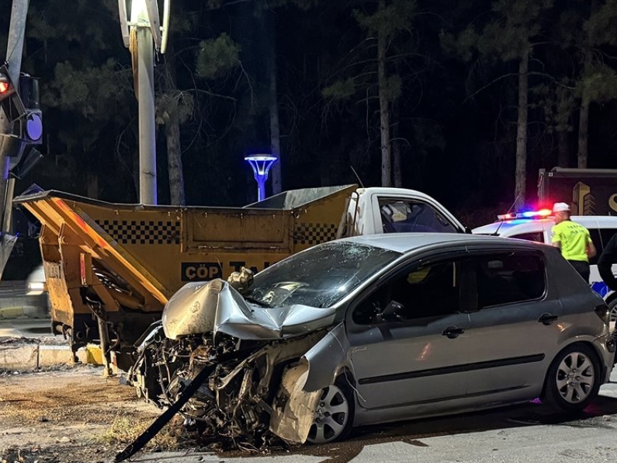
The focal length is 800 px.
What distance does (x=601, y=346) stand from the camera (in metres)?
6.82

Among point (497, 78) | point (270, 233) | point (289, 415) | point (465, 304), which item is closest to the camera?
point (289, 415)

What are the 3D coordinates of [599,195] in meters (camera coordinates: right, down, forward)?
(6.00, -0.74, 16.80)

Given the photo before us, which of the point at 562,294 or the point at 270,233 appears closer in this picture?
the point at 562,294

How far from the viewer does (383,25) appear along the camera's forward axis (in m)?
22.7

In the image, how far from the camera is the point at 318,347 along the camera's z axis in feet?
17.8

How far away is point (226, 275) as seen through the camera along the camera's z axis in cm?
850

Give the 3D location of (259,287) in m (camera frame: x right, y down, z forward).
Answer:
(-0.40, 0.46, 6.51)

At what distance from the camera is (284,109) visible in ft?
87.0

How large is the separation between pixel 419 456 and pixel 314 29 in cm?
2223

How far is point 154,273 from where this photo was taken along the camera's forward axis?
317 inches

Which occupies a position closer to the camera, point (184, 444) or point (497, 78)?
point (184, 444)

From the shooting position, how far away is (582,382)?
6721 mm

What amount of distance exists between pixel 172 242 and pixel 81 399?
1.82 m

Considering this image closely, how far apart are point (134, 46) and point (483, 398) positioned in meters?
7.25

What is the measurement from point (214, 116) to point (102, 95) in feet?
18.0

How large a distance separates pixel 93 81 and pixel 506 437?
17.5 m

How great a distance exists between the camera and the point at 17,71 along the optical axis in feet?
32.2

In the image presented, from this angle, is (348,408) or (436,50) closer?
(348,408)

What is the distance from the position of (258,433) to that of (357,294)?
119 cm

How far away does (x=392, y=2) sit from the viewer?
75.6 ft

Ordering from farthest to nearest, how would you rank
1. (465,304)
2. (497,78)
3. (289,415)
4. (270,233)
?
(497,78)
(270,233)
(465,304)
(289,415)

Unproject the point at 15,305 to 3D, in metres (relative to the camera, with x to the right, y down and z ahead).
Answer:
(-6.69, 1.69, 18.11)
